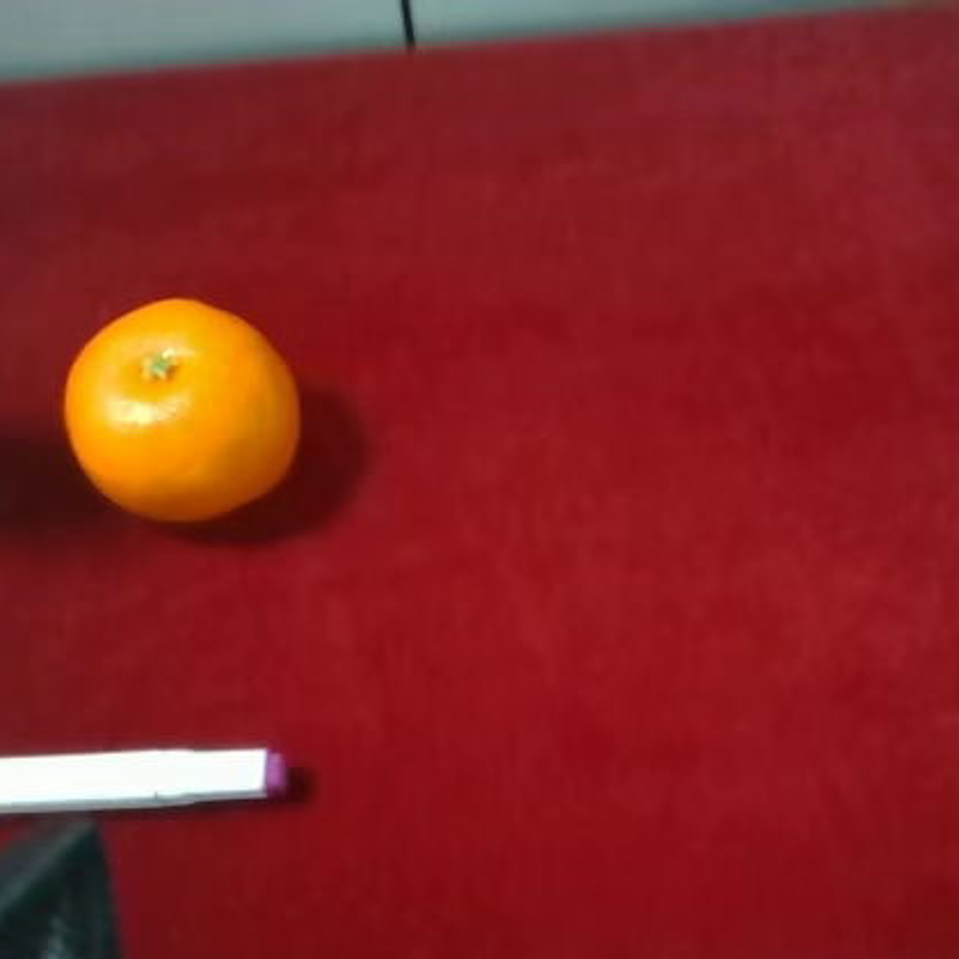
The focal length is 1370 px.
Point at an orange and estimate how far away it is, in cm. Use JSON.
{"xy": [181, 416], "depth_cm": 44.1}
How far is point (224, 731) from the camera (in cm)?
44.5
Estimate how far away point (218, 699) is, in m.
0.451
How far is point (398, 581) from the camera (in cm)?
47.2
